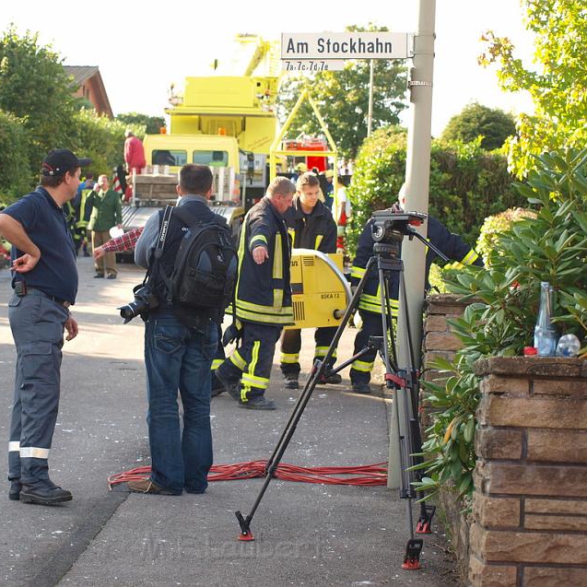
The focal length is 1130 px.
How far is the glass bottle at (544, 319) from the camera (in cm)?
432.8
